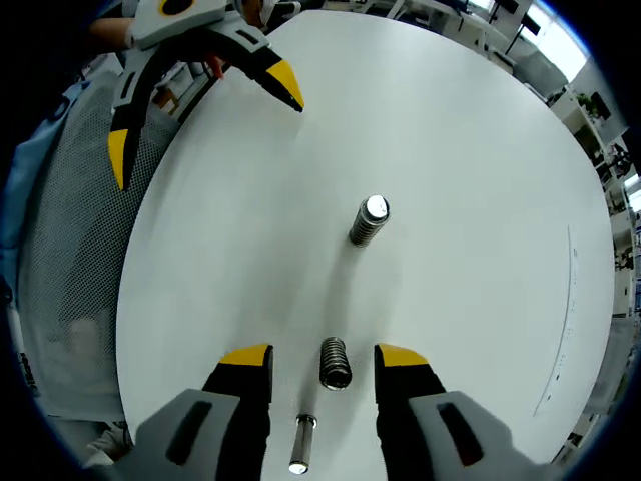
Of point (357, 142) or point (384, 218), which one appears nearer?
point (384, 218)

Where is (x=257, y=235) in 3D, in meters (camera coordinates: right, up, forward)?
(-0.053, 0.008, 0.160)

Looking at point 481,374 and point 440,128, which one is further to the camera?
point 440,128

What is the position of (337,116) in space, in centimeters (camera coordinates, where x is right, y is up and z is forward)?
(1.3, 13.0, 18.2)

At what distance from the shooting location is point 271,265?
156mm

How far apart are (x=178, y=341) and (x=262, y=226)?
0.436 ft

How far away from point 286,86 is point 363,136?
84 millimetres

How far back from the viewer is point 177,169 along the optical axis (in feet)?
0.57

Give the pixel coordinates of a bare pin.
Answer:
(301, 441)

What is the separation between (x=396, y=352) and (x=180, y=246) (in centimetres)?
18.7

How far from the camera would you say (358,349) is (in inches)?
5.65

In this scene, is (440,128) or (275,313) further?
(440,128)

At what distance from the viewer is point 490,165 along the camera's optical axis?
6.81 inches

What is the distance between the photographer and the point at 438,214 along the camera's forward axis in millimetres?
162

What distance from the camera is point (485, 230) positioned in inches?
6.27

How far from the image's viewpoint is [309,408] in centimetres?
13.4

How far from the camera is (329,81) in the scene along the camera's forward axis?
0.19 meters

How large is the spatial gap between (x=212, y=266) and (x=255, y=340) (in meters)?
0.07
